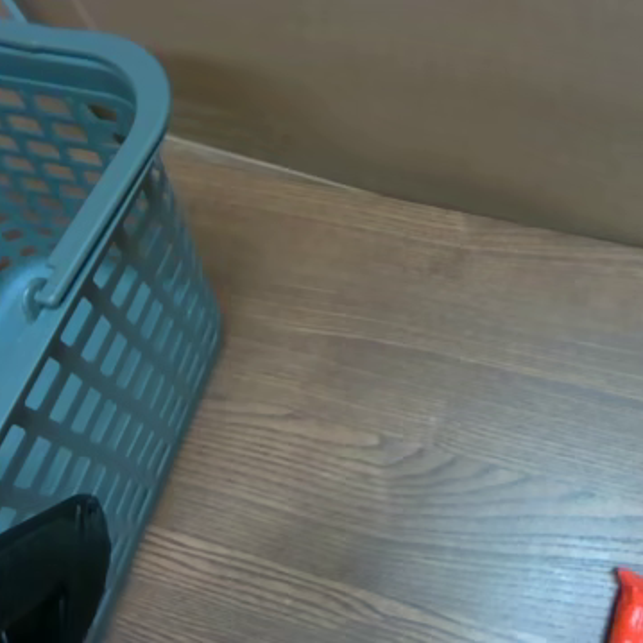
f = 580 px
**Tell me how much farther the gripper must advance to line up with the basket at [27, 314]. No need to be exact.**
Roughly 17 cm.

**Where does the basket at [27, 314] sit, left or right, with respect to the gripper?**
Left.

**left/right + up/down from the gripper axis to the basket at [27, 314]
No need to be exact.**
Left: 18 cm; down: 4 cm.

